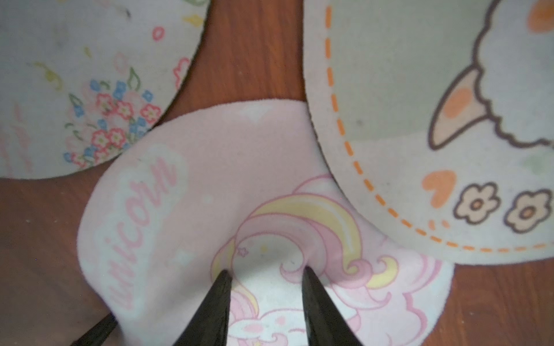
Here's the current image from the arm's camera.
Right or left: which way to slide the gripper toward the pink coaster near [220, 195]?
left
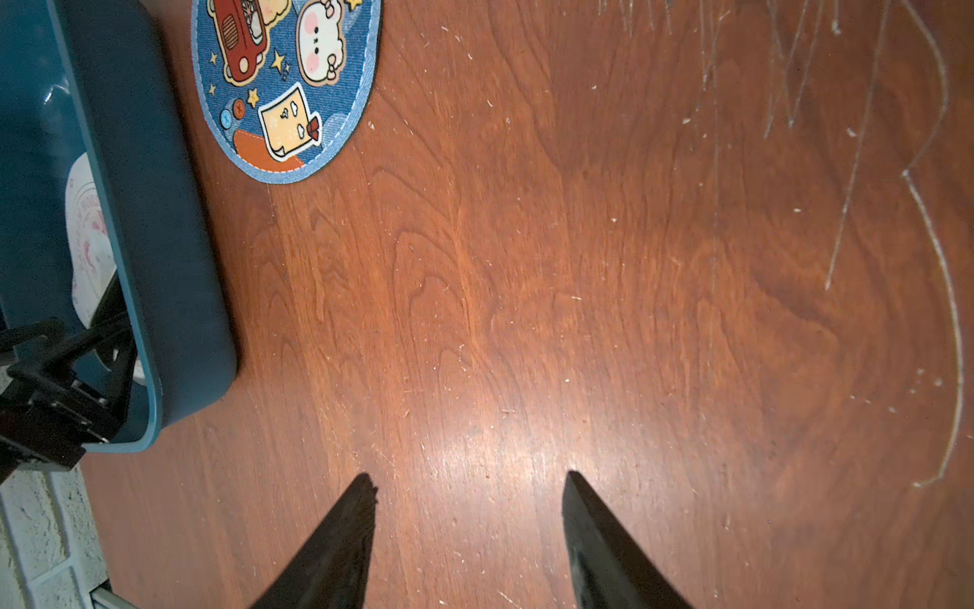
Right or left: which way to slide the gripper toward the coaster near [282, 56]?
left
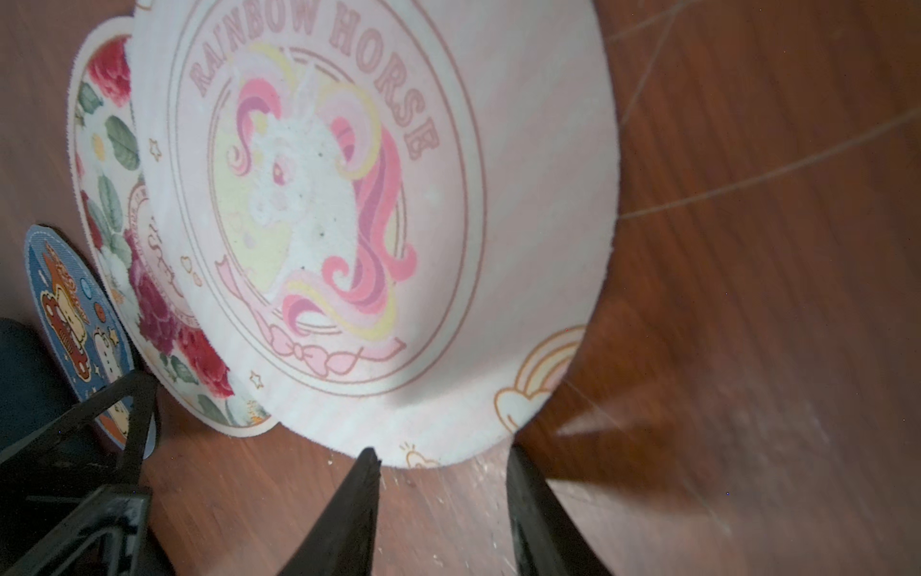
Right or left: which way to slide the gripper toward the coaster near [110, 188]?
left
